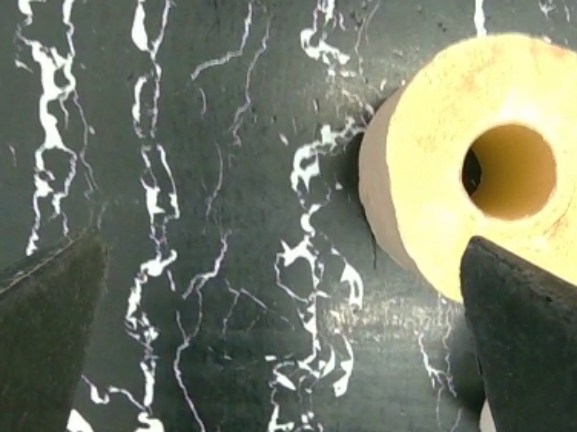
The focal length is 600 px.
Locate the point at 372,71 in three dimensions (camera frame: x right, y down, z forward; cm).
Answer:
(4.9, -8.5, 34.6)

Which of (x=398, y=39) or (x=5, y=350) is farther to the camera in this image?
(x=398, y=39)

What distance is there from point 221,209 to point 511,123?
17.3 cm

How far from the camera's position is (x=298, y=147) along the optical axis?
0.349m

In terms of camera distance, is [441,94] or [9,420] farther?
[441,94]

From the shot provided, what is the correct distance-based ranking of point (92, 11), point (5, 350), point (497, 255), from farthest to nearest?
point (92, 11) → point (497, 255) → point (5, 350)

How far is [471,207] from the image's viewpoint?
0.806 ft

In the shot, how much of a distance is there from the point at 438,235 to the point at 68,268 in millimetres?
160

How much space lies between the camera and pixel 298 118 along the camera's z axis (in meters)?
0.348

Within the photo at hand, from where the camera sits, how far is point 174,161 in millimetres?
350

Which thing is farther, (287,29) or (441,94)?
(287,29)

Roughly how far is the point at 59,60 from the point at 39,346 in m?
0.272

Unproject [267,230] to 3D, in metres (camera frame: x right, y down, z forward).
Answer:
(-0.012, 0.008, 0.353)

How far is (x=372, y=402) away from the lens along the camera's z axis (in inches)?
14.25

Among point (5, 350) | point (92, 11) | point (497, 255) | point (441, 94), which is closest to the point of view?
point (5, 350)

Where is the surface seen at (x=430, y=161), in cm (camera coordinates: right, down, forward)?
(5.8, -2.2, 24.4)

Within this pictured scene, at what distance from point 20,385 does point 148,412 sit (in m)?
0.271

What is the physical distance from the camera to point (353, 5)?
343 mm

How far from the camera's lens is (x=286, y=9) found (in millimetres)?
343

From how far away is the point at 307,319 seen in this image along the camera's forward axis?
0.358 m

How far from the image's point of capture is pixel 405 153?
0.244 m

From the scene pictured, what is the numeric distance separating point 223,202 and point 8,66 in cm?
14.9

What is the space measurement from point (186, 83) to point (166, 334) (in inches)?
5.81
